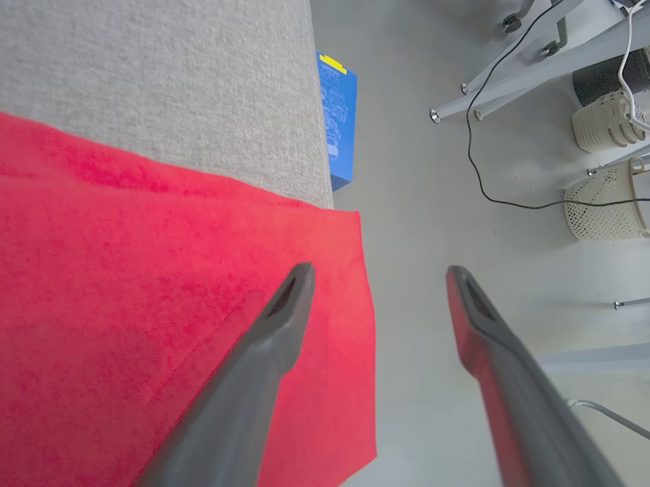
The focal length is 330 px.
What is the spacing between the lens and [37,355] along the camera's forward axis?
128 millimetres

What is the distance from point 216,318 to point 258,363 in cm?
9.8

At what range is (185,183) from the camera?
0.166m

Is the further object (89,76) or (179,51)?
(179,51)

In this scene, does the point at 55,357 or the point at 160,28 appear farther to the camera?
the point at 160,28

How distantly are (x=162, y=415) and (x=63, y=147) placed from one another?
0.115 metres

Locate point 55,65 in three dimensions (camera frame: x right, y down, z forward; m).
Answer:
(-0.108, -0.071, 0.140)

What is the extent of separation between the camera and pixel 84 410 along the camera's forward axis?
0.133 m

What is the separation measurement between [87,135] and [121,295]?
6.7 centimetres

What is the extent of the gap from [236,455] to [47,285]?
0.378 ft

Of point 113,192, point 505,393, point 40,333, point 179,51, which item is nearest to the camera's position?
point 505,393

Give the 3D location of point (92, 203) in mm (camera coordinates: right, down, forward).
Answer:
(-94, -16, 145)

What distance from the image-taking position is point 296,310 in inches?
3.59

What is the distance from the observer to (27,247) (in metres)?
0.131

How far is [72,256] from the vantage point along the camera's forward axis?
138 millimetres

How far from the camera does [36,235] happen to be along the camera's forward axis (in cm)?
13.3

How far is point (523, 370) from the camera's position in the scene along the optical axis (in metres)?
0.067

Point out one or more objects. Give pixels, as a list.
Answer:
- blue box (339, 122)
- trailing black cable (523, 205)
- smooth grey floor (422, 170)
